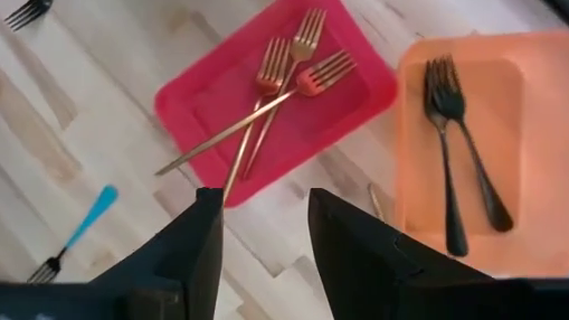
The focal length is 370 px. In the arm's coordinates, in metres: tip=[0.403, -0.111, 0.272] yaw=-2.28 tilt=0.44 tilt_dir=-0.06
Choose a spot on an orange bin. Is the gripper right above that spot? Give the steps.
Orange bin: at (543, 148)
Spot straight below the gripper: (323, 159)
Offset right in the picture ≈ 0.192 m
Offset up in the picture ≈ 0.013 m
Picture right, in the arm's axes = (cos(yaw), sin(yaw)) = (cos(-2.28), sin(-2.28)) = (-0.651, -0.759)
Picture up, in the arm's axes = (-sin(yaw), cos(yaw)) = (0.759, -0.651)
Move = offset right · picture right + offset up · picture up = 0.192 · (-0.651, -0.759) + 0.013 · (0.759, -0.651) = (-0.115, -0.154) m
Target = tip + move = (0.403, -0.111) + (-0.115, -0.154) = (0.288, -0.265) m
Distance to move = √((-0.115)² + (-0.154)²) = 0.192 m
Lined up (within 0.02 m)? 0.192 ≥ 0.02, so no
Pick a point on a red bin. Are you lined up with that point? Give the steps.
Red bin: at (208, 110)
Spot straight below the gripper: (323, 159)
Offset right in the picture ≈ -0.119 m
Offset up in the picture ≈ 0.051 m
Picture right, in the arm's axes = (cos(yaw), sin(yaw)) = (cos(-2.28), sin(-2.28)) = (-0.651, -0.759)
Picture up, in the arm's axes = (-sin(yaw), cos(yaw)) = (0.759, -0.651)
Move = offset right · picture right + offset up · picture up = -0.119 · (-0.651, -0.759) + 0.051 · (0.759, -0.651) = (0.116, 0.057) m
Target = tip + move = (0.403, -0.111) + (0.116, 0.057) = (0.519, -0.054) m
Distance to move = √(0.116² + 0.057²) = 0.129 m
Lined up (within 0.02 m)? 0.129 ≥ 0.02, so no
